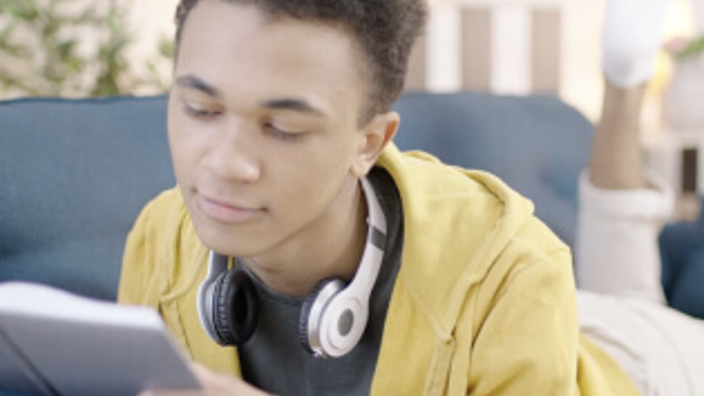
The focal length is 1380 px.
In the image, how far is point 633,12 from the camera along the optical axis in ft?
7.23

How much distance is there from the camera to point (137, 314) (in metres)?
0.77

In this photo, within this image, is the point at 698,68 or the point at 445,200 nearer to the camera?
the point at 445,200

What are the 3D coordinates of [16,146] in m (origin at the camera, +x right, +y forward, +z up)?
(-0.38, 1.59, 0.06)

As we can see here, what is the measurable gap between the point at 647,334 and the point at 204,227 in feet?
3.17

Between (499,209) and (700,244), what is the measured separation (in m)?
1.39

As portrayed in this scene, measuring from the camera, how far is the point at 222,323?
1.19 meters

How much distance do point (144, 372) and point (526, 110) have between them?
1695 millimetres

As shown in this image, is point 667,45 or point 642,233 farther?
point 667,45

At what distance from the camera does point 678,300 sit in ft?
8.25

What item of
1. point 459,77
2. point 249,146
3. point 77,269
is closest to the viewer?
point 249,146

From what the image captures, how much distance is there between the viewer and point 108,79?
127 inches

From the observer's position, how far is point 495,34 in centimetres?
407

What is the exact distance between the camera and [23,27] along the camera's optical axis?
3.41m

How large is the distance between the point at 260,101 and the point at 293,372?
350 millimetres

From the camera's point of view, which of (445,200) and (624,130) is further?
(624,130)

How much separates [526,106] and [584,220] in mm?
296

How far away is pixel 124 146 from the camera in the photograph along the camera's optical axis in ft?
5.59

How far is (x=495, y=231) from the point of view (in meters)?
1.21

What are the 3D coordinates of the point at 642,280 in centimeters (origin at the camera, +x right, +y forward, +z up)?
(47, 222, -13)

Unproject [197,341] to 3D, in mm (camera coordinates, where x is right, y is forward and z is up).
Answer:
(-147, 1314, -136)

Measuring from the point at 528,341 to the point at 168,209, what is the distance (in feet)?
1.41

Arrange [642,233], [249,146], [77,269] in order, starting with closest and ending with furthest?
1. [249,146]
2. [77,269]
3. [642,233]
